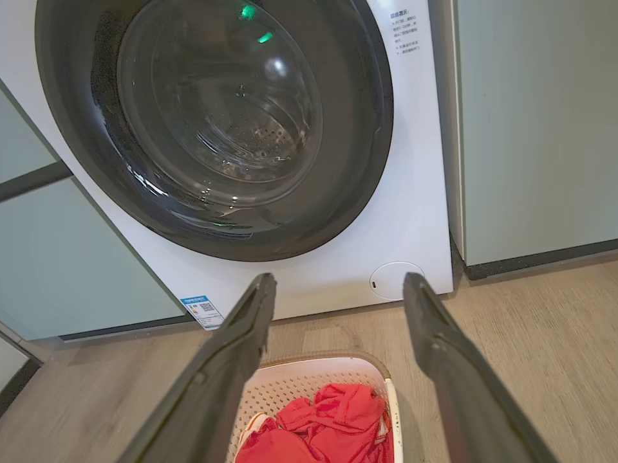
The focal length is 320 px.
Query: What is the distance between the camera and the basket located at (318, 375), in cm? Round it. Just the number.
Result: 52
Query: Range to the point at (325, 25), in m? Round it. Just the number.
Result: 0.37
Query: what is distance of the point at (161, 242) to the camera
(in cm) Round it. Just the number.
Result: 64
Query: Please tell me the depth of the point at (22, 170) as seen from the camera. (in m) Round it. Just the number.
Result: 0.58
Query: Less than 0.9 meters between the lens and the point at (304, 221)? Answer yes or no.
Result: yes
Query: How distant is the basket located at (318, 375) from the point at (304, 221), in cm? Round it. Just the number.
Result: 25
